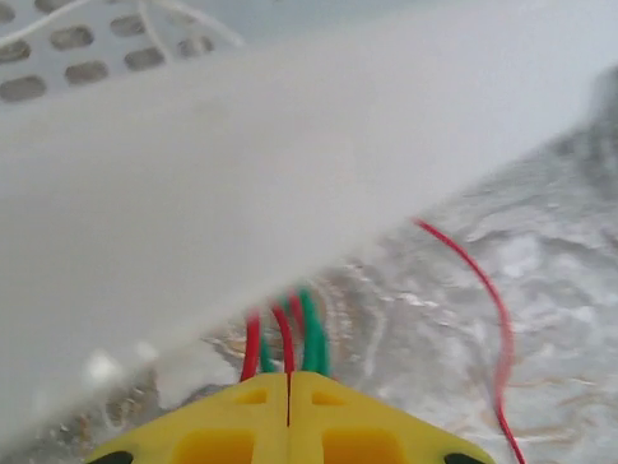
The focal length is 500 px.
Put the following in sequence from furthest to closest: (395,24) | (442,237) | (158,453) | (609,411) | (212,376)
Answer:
(609,411)
(442,237)
(212,376)
(158,453)
(395,24)

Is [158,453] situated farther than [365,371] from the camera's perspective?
No

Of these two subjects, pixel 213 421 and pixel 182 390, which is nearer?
pixel 213 421

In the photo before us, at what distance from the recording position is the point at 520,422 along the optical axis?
0.186 m

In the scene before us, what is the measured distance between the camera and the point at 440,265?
0.178 metres

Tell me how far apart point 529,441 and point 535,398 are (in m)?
0.016

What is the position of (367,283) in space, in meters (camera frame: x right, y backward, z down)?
(0.019, -0.163, 0.016)

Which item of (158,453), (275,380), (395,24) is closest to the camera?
(395,24)

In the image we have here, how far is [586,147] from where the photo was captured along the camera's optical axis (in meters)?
0.227

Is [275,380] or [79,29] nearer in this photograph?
[275,380]

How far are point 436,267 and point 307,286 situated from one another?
5.1 cm

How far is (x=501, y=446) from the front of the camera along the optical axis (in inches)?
7.11

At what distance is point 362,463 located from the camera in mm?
75

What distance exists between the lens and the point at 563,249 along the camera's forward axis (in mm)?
210

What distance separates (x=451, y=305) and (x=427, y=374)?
26mm

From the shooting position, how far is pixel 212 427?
7.2 cm

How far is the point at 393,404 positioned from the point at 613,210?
14.4 cm

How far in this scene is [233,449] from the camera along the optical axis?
7.3cm

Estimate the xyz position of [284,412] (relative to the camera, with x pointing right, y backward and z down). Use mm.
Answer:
(-4, -75, 27)

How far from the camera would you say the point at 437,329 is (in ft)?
0.570

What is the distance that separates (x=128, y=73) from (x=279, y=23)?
0.043 m

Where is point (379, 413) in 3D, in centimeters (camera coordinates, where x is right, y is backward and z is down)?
(1.0, -7.6, 2.7)
